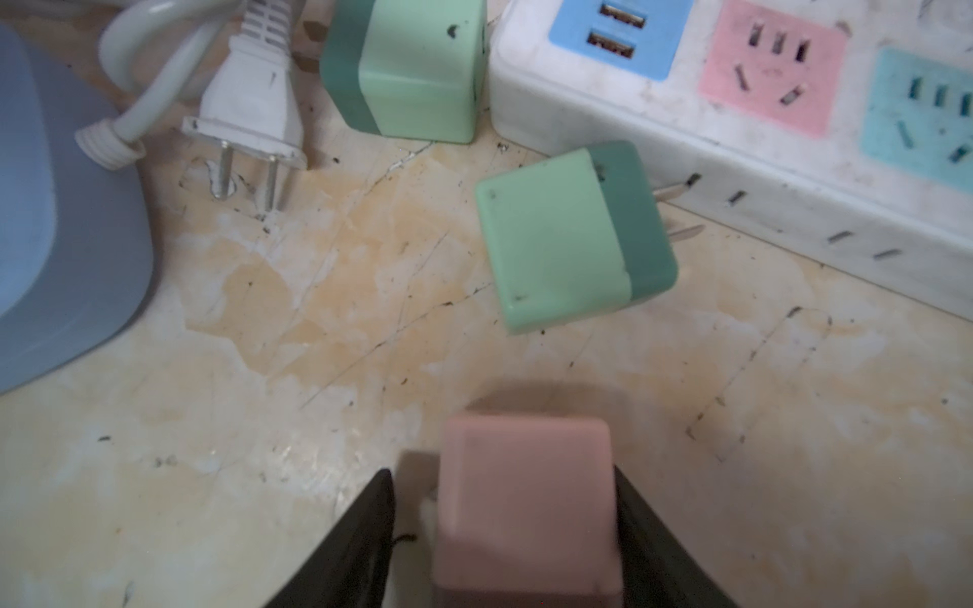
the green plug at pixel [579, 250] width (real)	1.7 in.
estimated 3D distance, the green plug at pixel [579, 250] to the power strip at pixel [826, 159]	2.6 in.
